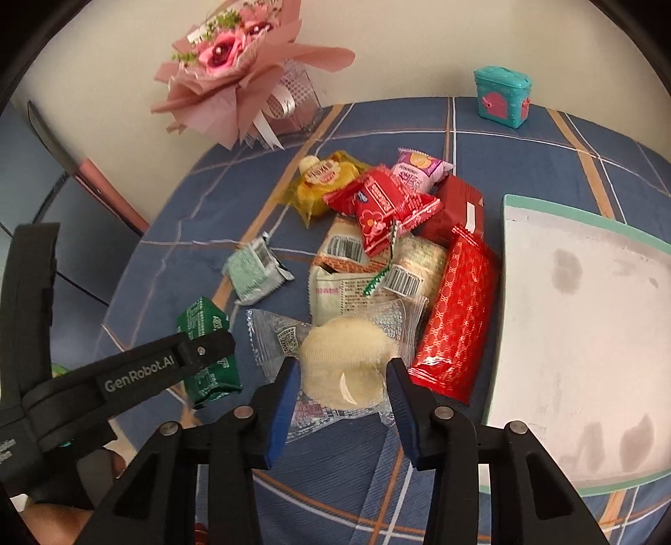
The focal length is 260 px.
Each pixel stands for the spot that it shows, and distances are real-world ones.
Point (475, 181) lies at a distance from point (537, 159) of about 4.4 inches.
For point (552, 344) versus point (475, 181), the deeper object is point (475, 181).
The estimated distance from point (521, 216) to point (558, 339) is 4.7 inches.
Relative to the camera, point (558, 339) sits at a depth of 5.7 inches.
